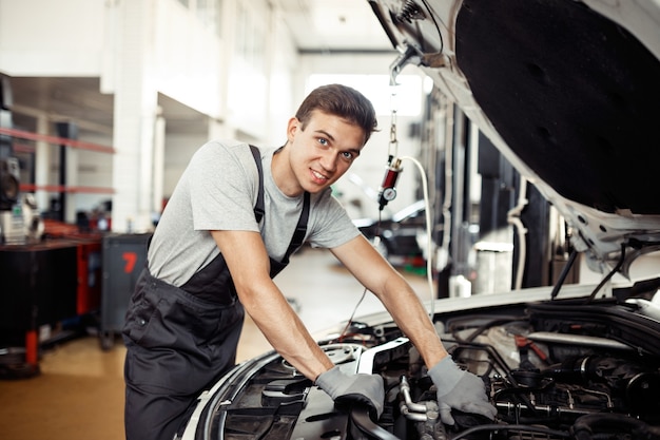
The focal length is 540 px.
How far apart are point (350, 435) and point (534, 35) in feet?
2.54

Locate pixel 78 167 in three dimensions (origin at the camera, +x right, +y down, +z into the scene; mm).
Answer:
(-6611, -1386, 14172)

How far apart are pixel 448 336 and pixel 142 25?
5169 millimetres

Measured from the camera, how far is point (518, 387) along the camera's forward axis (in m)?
1.15

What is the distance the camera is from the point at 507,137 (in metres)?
1.48

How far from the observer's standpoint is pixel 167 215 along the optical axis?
1548 millimetres

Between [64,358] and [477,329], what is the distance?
3133 millimetres

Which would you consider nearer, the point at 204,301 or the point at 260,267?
the point at 260,267

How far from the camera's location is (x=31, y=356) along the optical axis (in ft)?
11.5

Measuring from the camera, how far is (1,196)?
3830 mm

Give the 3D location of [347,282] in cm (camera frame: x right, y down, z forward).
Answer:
(24, 85, 732)

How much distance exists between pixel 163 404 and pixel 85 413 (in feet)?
5.31

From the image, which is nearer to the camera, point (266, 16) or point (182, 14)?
point (182, 14)

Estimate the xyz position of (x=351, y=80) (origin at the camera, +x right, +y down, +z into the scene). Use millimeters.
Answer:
(544, -3502, 13562)

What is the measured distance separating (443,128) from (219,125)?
3892 millimetres

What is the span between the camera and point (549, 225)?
295 centimetres

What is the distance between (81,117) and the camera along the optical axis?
11.5 m

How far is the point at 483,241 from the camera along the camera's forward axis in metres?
3.94

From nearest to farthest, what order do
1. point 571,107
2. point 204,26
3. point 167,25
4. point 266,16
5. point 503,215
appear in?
point 571,107, point 503,215, point 167,25, point 204,26, point 266,16

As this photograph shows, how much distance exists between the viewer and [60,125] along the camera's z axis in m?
6.51

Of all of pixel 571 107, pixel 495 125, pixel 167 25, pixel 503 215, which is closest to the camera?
pixel 571 107

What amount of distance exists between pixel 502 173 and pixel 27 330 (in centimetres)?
330
